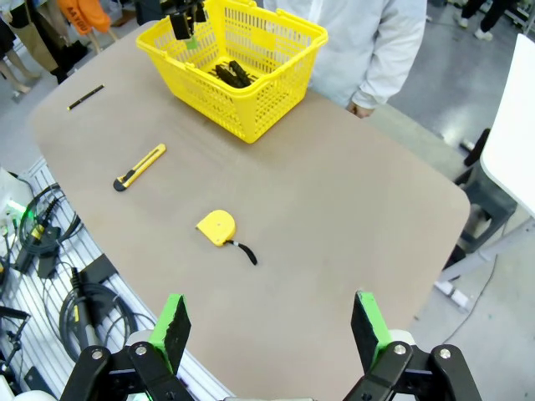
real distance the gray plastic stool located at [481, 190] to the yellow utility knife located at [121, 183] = 1.364 metres
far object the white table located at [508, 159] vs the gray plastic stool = the gray plastic stool
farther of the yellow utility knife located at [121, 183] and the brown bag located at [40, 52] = the brown bag
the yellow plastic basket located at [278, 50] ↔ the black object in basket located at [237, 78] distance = 0.122 metres
